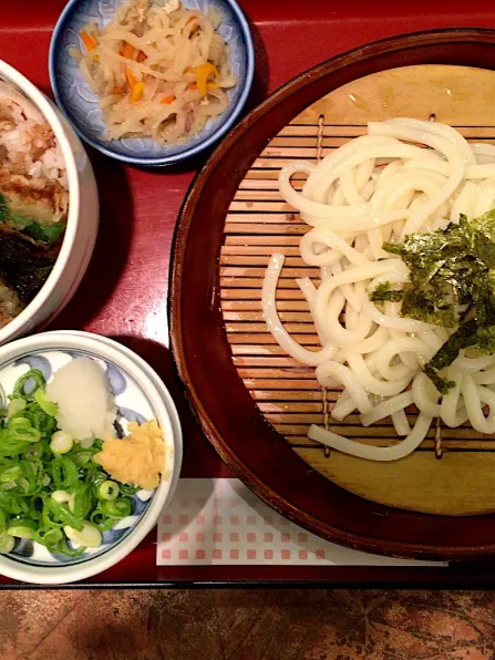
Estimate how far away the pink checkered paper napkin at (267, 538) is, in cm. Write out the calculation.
Endpoints: (156, 563), (447, 563)
True size ≈ 13.8 cm
Size in pixels = 447 - 156 = 291 px
Focal length ≈ 860 px
Depth = focal length × true size / size in pixels = 860 × 13.8 / 291 = 40.8 cm
